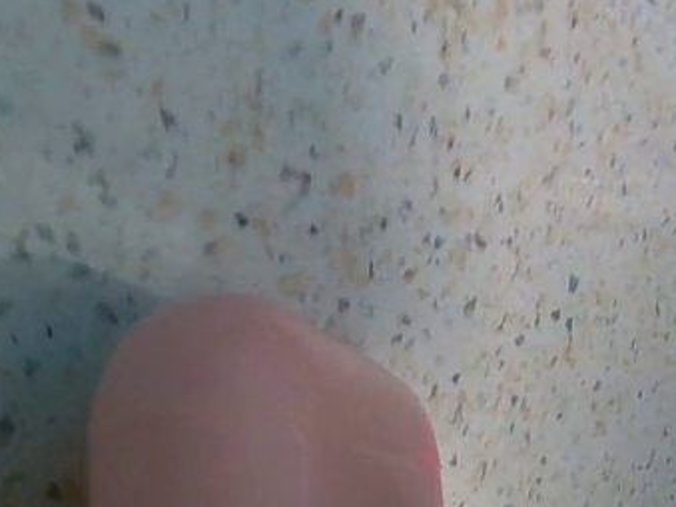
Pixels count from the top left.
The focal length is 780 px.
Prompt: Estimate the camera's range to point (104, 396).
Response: Around 6.8 centimetres.

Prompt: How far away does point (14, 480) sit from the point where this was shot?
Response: Around 8.1 centimetres.

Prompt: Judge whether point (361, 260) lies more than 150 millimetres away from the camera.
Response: Nope.

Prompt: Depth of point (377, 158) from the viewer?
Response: Around 12.0 centimetres.

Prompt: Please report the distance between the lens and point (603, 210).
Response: Around 17.6 centimetres.

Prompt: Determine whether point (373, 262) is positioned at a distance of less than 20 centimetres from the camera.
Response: Yep.

